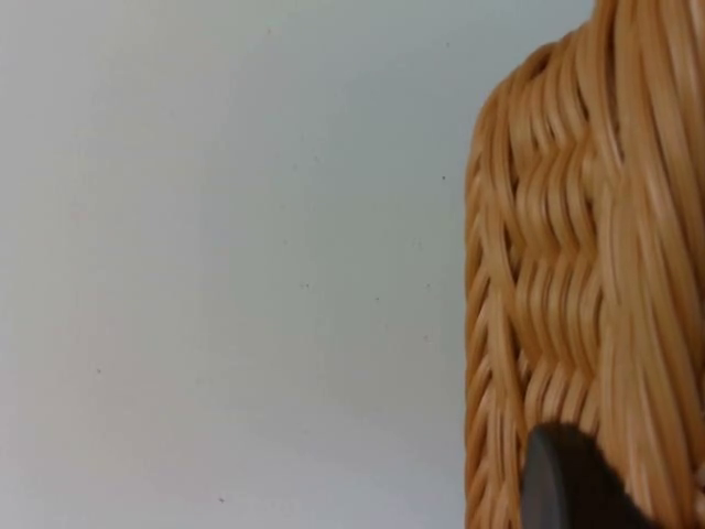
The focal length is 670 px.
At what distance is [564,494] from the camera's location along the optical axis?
93mm

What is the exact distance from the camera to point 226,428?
0.898 feet

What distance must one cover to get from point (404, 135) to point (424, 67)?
0.04m

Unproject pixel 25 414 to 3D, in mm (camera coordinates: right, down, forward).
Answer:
(-119, 50, 245)

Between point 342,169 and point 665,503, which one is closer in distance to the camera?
point 665,503

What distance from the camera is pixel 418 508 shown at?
1.002 ft

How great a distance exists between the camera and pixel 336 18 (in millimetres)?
308

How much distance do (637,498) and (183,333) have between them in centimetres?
21.0

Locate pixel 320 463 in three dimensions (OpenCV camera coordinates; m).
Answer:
(-0.016, 0.079, 0.288)

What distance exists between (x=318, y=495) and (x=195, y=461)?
5.5cm

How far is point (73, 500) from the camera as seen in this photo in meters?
0.25

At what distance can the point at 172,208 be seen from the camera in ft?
0.89

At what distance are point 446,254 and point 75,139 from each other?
16.7 centimetres

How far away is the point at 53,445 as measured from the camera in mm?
248

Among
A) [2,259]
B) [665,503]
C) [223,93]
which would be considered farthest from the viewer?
[223,93]

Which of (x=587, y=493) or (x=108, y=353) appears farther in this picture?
(x=108, y=353)

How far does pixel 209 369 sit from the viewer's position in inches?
10.73

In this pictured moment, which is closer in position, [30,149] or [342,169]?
[30,149]

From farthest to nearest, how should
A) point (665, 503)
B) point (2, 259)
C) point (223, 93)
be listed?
point (223, 93)
point (2, 259)
point (665, 503)

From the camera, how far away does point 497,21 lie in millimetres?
343

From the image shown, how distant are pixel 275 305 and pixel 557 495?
20.1 centimetres

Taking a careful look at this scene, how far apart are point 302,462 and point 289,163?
0.13 metres

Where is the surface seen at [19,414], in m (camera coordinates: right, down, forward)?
(-0.121, 0.050, 0.244)
